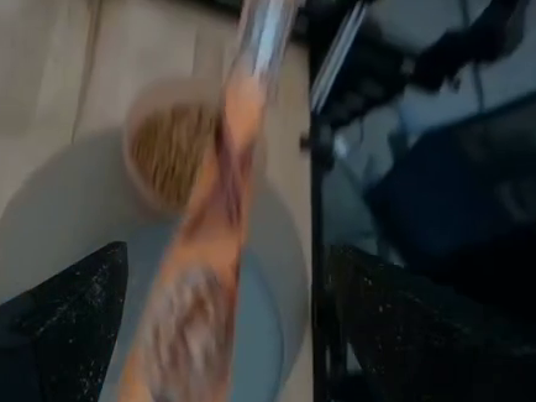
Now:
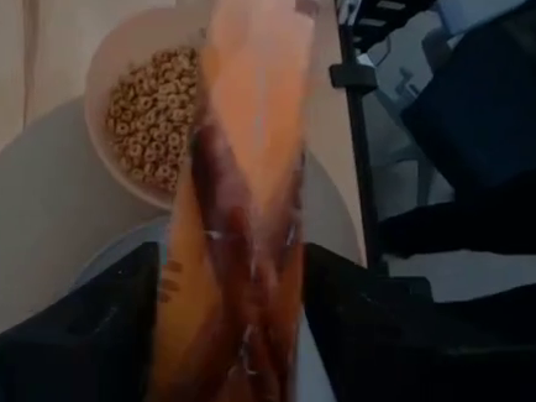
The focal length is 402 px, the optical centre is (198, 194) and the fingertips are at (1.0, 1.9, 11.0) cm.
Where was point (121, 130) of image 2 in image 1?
[143, 153]
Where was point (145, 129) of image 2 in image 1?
[159, 155]
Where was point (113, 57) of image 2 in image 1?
[146, 102]
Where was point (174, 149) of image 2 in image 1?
[178, 173]
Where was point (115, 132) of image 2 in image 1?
[139, 154]
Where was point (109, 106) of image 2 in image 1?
[138, 135]
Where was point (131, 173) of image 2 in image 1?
[147, 184]
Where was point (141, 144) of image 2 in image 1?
[155, 165]
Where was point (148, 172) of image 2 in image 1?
[158, 186]
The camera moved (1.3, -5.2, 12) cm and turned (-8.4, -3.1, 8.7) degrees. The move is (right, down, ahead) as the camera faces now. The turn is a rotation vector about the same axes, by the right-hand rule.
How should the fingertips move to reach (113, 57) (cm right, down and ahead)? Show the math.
Same point in image 1: (146, 102)
Lens distortion: small
With the camera's turn undone = (146, 102) rotated by (8.4, 3.1, -8.7) degrees = (148, 46)
Parallax in x = 148 − 113 = 35 px
Pixels from centre = 148 − 198 = -50 px
Depth = (focal length × move right − pixels from centre × move ahead) ÷ parallax = (402 × 1.3 − (-50) × 12) ÷ 35 = (522.6 − (-600)) ÷ 35 = 1122.6 ÷ 35 = 32.1 cm
Right of the camera = (x − centre x) × depth ÷ focal length = (113 − 198) × 32.1 ÷ 402 = -6.8 cm
Down from the camera = (y − centre y) × depth ÷ focal length = (57 − 194) × 32.1 ÷ 402 = -10.9 cm
Offset = (right, down, depth) − fingertips = (-6.8, -10.9, 32.1) − (1.0, 1.9, 11.0) = (-7.8, -12.8, 21.1) cm
Would the fingertips close on that exact spot? no
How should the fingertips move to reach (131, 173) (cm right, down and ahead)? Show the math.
Same point in image 1: (147, 184)
Lens distortion: small
With the camera's turn undone = (147, 184) rotated by (8.4, 3.1, -8.7) degrees = (163, 131)
Parallax in y = 131 − 173 = -42 px
Pixels from centre = 131 − 194 = -63 px
Depth = (focal length × move down − pixels from centre × move ahead) ÷ parallax = (402 × (-5.2) − (-63) × 12) ÷ (-42) = (-2090.4 − (-756)) ÷ (-42) = -1334.4 ÷ (-42) = 31.8 cm
Right of the camera = (x − centre x) × depth ÷ focal length = (131 − 198) × 31.8 ÷ 402 = -5.3 cm
Down from the camera = (y − centre y) × depth ÷ focal length = (173 − 194) × 31.8 ÷ 402 = -1.7 cm
Offset = (right, down, depth) − fingertips = (-5.3, -1.7, 31.8) − (1.0, 1.9, 11.0) = (-6.3, -3.6, 20.8) cm
Would the fingertips close on that exact spot? no
